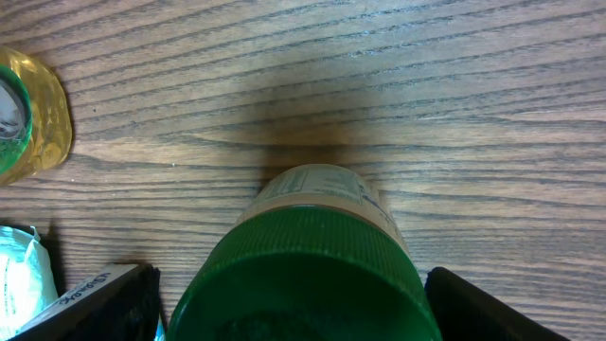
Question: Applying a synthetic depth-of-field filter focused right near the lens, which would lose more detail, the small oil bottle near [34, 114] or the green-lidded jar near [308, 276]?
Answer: the small oil bottle

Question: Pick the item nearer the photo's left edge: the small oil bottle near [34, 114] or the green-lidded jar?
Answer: the small oil bottle

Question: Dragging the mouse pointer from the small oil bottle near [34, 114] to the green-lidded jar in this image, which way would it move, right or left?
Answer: right

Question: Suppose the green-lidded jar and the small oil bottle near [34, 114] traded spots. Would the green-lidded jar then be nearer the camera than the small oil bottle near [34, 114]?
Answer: no

